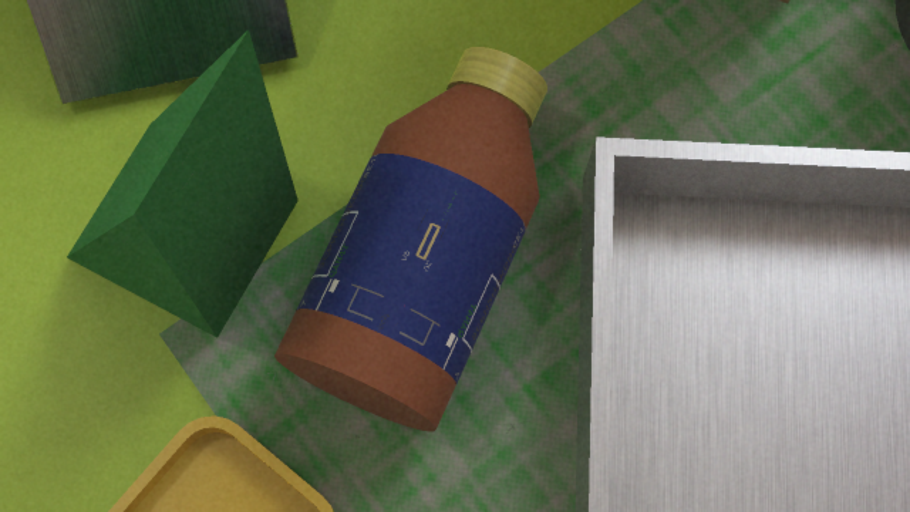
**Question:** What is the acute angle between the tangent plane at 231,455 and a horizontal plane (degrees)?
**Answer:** About 0 deg.

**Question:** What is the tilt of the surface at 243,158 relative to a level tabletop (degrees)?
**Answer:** About 90 deg.

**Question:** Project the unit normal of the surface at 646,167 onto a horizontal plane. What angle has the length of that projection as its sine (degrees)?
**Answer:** About 90 deg.

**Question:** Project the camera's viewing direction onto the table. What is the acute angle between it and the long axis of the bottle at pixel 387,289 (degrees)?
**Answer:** About 20 deg.

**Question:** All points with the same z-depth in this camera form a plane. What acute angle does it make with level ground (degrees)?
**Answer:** About 16 deg.

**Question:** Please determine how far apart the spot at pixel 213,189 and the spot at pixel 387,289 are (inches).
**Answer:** About 2.4 in.

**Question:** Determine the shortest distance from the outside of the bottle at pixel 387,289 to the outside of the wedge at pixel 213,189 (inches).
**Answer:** About 0.8 in.

